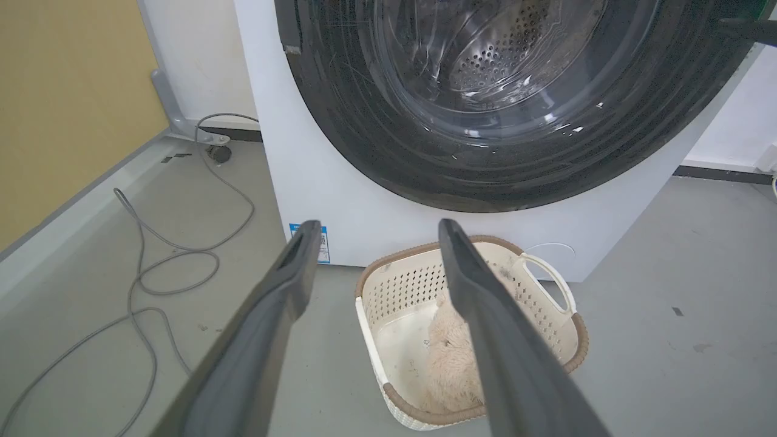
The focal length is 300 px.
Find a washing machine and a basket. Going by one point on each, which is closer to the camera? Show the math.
Washing machine: at (505, 116), depth ≈ 43.1 cm
Basket: at (400, 284), depth ≈ 53.4 cm
Compare the depths: 43.1 < 53.4
Closer: washing machine
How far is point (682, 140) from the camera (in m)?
0.399
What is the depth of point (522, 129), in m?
0.428
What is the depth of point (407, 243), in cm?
56.8
